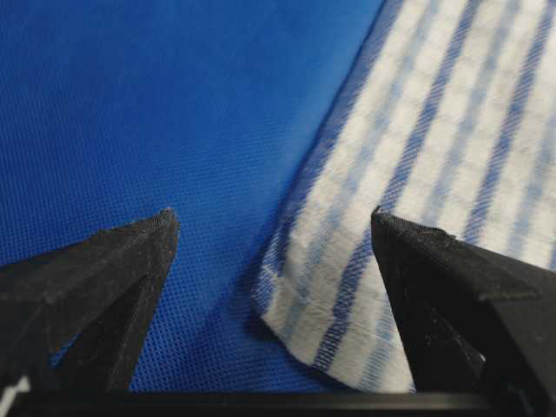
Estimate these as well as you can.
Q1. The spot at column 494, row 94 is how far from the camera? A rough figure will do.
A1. Roughly 0.20 meters from the viewpoint.

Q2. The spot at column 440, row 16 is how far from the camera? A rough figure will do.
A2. Roughly 0.21 meters from the viewpoint.

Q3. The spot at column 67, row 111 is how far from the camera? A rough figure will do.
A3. Roughly 0.20 meters from the viewpoint.

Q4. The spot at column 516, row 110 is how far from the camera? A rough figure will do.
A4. Roughly 0.19 meters from the viewpoint.

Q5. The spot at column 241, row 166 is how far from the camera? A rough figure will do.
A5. Roughly 0.19 meters from the viewpoint.

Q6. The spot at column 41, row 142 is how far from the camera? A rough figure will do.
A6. Roughly 0.19 meters from the viewpoint.

